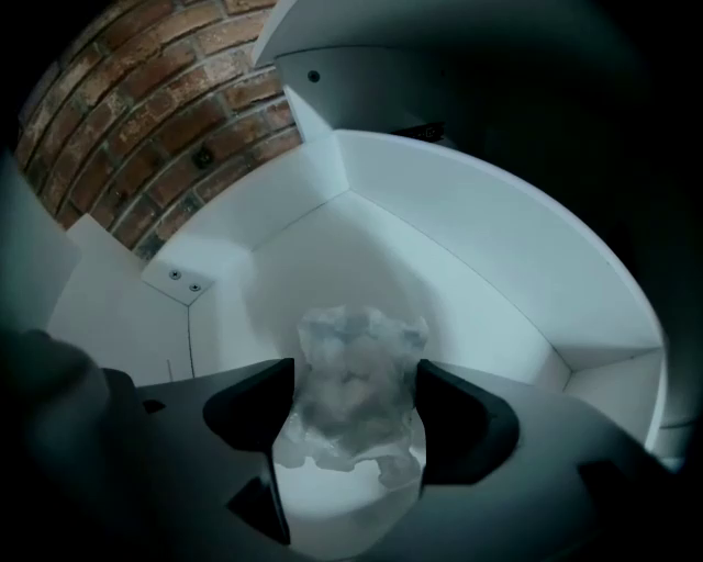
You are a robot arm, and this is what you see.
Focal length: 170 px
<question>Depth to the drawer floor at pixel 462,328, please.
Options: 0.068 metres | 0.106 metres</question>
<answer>0.106 metres</answer>
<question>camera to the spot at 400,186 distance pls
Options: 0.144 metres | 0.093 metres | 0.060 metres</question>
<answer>0.144 metres</answer>
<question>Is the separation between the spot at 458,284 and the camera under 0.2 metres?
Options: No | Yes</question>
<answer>Yes</answer>
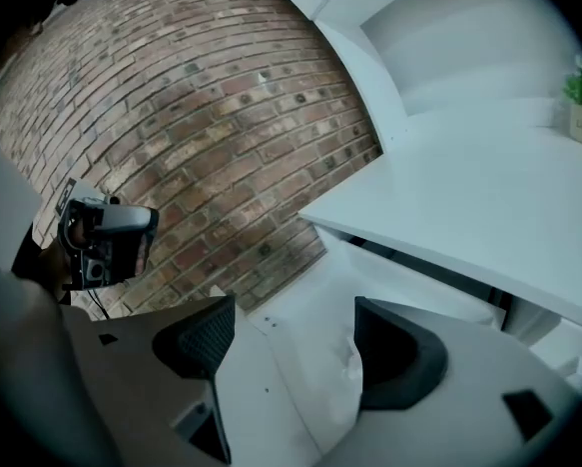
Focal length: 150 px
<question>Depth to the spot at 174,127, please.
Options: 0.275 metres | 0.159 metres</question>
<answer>0.275 metres</answer>
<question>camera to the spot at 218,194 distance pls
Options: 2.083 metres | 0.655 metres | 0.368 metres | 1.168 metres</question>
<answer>0.368 metres</answer>
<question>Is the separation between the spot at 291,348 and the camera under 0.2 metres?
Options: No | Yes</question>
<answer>No</answer>
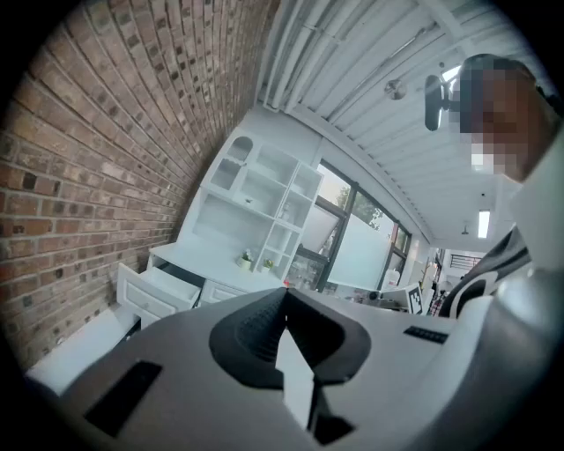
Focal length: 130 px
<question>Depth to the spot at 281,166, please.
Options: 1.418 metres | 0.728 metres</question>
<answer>1.418 metres</answer>
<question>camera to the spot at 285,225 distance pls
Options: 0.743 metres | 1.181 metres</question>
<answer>1.181 metres</answer>
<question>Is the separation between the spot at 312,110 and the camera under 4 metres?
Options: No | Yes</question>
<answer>Yes</answer>
